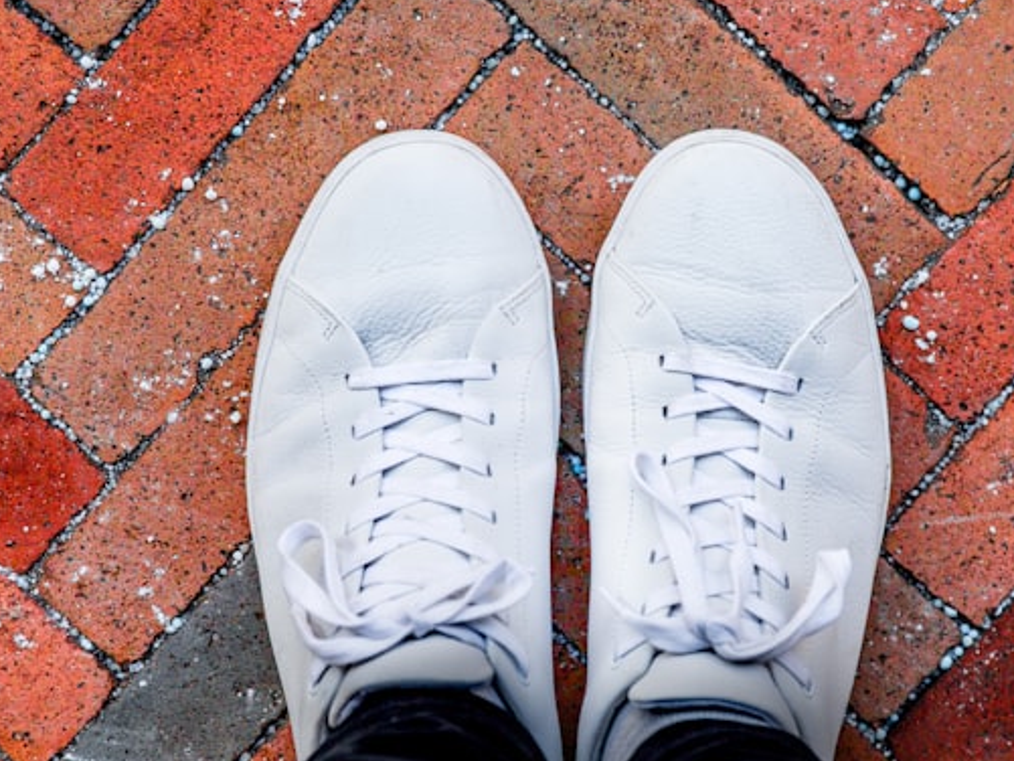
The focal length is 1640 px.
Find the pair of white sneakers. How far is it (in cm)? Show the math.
Pixel: (660, 446)
Edges: (254, 421), (885, 476)
Size in the image = sqrt((885 - 254)^2 + (476 - 421)^2) = 633 px
Actual size: about 22.2 cm
Distance from the camera = focal length * actual size / size in the image = 1640 * 22.2 / 633 = 57.5 cm
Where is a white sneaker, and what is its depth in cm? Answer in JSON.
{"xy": [729, 452], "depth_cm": 58.3}
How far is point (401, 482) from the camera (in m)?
0.578
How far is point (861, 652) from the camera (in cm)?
58.4
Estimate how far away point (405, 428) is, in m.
0.584
